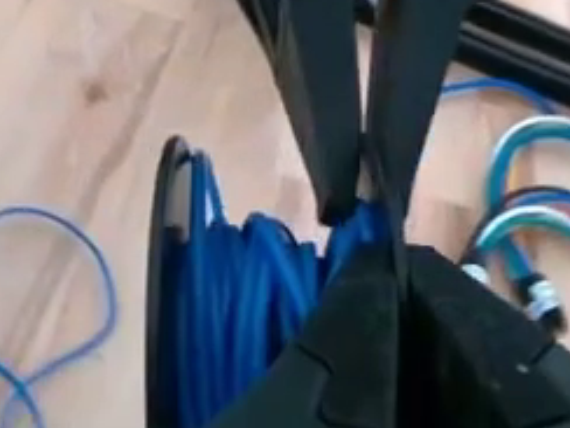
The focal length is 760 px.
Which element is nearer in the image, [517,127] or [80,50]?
[80,50]

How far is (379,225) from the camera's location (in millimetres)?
117

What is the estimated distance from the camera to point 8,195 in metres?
0.390

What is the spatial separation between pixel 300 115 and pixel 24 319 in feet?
0.867

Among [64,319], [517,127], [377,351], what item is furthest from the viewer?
[517,127]

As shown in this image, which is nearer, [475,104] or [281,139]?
[281,139]

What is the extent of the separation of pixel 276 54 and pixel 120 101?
12.47 inches

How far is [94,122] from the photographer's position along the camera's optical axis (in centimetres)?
43.1

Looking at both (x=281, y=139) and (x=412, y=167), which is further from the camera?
(x=281, y=139)

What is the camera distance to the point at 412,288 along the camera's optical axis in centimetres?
8.9

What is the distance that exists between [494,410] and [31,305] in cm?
33.1

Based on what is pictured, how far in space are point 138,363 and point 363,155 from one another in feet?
0.859

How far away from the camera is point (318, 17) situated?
127 millimetres

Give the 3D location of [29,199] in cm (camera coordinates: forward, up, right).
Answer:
(39.3, 0.8, -13.1)

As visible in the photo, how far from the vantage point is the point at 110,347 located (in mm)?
365

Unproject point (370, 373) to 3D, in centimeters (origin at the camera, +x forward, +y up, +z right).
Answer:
(6.9, -1.4, 0.8)

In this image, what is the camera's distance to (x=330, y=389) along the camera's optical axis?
0.066 m

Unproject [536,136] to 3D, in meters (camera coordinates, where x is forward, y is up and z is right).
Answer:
(0.539, 0.057, 0.184)

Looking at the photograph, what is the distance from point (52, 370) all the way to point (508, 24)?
43.3 centimetres

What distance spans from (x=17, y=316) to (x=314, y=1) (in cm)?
27.7

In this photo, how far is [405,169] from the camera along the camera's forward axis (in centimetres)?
12.6

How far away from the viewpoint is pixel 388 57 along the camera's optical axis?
0.433 feet

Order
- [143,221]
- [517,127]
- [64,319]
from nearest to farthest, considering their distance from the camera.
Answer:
1. [64,319]
2. [143,221]
3. [517,127]
